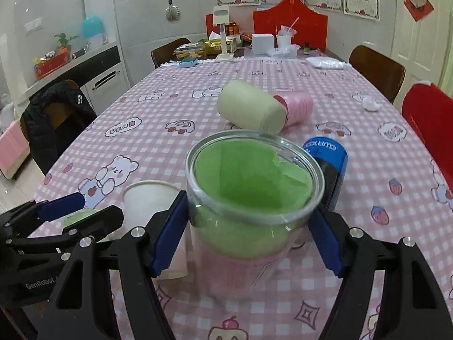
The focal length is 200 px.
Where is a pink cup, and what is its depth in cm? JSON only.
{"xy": [297, 103], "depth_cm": 33.0}
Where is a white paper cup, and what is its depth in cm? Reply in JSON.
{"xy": [145, 198], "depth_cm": 15.7}
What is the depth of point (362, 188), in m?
0.238
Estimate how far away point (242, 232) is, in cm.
8.2
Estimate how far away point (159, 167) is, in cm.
28.8
